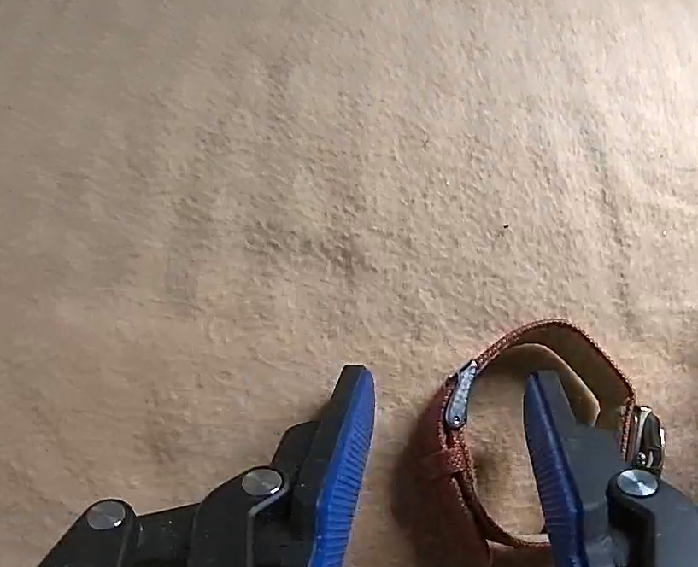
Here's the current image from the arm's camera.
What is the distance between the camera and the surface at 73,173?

14.2 cm

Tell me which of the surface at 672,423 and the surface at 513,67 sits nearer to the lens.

the surface at 672,423

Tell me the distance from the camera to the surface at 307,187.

14.6 cm

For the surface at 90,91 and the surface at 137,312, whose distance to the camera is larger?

the surface at 90,91

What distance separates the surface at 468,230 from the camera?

14.5 cm

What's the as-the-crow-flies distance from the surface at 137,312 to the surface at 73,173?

5.0 cm

